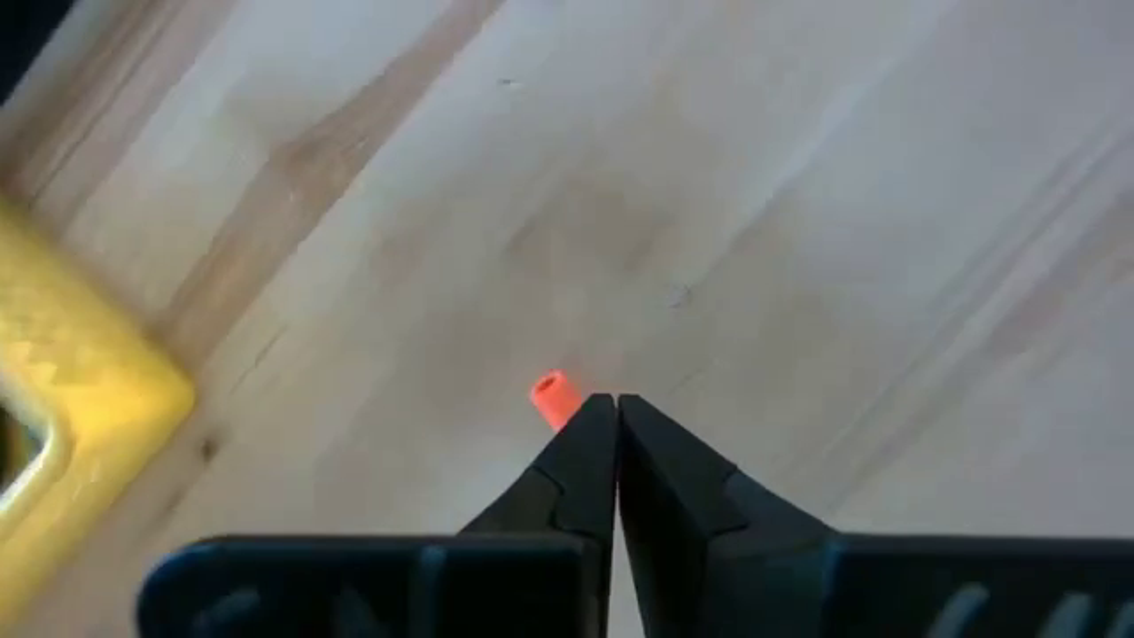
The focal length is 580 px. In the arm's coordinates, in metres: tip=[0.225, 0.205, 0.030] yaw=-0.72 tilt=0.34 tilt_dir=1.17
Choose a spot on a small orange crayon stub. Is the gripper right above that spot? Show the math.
Small orange crayon stub: at (551, 397)
Going straight down, the gripper lands at: (627, 391)
Error right in the picture ≈ -0.021 m
Error up in the picture ≈ -0.002 m
Picture right, in the arm's axes = (cos(yaw), sin(yaw)) = (cos(-0.72), sin(-0.72)) = (0.752, -0.659)
Picture up, in the arm's axes = (-sin(yaw), cos(yaw)) = (0.659, 0.752)
Move = error right * picture right + error up * picture up = -0.021 * (0.752, -0.659) + (-0.002) * (0.659, 0.752) = (-0.017, 0.012) m
Goal = tip + move = (0.225, 0.205) + (-0.017, 0.012) = (0.208, 0.217) m
Distance to move = sqrt((-0.017)^2 + 0.012^2) = 0.021 m
Lined up (within 0.02 m)? 0.021 >= 0.02, so no
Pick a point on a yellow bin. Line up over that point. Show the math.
Yellow bin: at (73, 417)
Going straight down, the gripper lands at: (627, 391)
Error right in the picture ≈ -0.141 m
Error up in the picture ≈ -0.005 m
Picture right, in the arm's axes = (cos(yaw), sin(yaw)) = (cos(-0.72), sin(-0.72)) = (0.752, -0.659)
Picture up, in the arm's axes = (-sin(yaw), cos(yaw)) = (0.659, 0.752)
Move = error right * picture right + error up * picture up = -0.141 * (0.752, -0.659) + (-0.005) * (0.659, 0.752) = (-0.109, 0.089) m
Goal = tip + move = (0.225, 0.205) + (-0.109, 0.089) = (0.116, 0.294) m
Distance to move = sqrt((-0.109)^2 + 0.089^2) = 0.141 m
Lined up before the move (within 0.02 m)? 0.141 >= 0.02, so no
